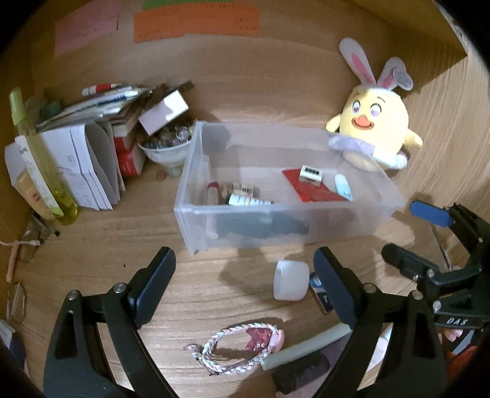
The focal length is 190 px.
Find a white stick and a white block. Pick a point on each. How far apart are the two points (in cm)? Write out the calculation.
White stick: at (306, 346), depth ≈ 11.9 cm
White block: at (311, 174), depth ≈ 27.0 cm
Gap across the image ≈ 17.2 cm
Depth gap = 27.0 - 11.9 = 15.1 cm
Straight-line distance = √(gap across the image² + depth gap²) = √(17.2² + 15.1²) = 22.9 cm
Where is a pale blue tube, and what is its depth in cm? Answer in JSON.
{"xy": [342, 187], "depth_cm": 27.0}
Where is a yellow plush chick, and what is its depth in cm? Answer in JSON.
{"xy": [374, 135], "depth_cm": 26.0}
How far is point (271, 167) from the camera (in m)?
0.310
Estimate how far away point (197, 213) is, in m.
0.142
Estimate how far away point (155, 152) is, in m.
0.244
